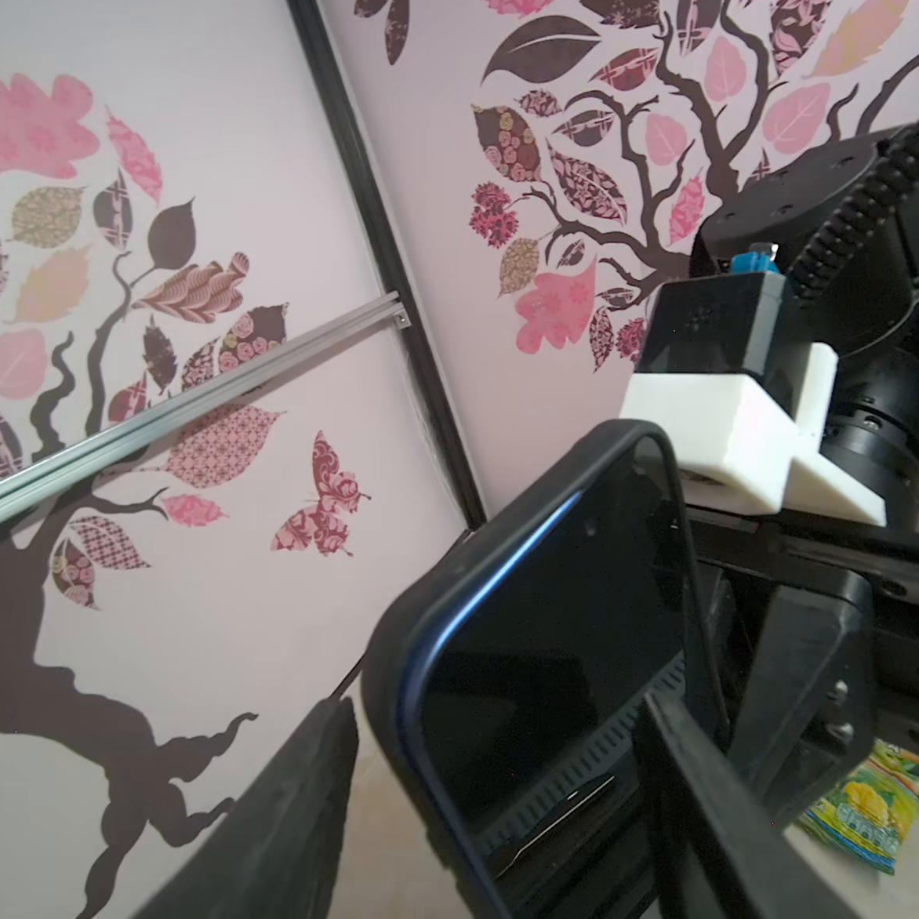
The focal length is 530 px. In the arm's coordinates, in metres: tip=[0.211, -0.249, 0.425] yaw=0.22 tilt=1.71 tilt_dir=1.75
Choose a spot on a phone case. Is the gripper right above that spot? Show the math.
Phone case: pixel (426, 607)
Where the gripper would land: (485, 731)
Offset right in the picture ≈ 0.001 m
Offset up in the picture ≈ -0.007 m (as if seen from straight overhead; perspective puts the point's pixel above the landing spot)
Picture right, in the arm's axes = (cos(yaw), sin(yaw)) = (cos(0.22), sin(0.22)) = (0.976, 0.218)
Picture up, in the arm's axes = (-sin(yaw), cos(yaw)) = (-0.218, 0.976)
Move = offset right × picture right + offset up × picture up = 0.001 × (0.976, 0.218) + (-0.007) × (-0.218, 0.976) = (0.003, -0.007) m
New position = tip + move = (0.211, -0.249) + (0.003, -0.007) = (0.214, -0.256) m
Distance to move = √(0.003² + (-0.007)²) = 0.008 m
Lined up (within 0.02 m)? 0.008 < 0.02, so yes
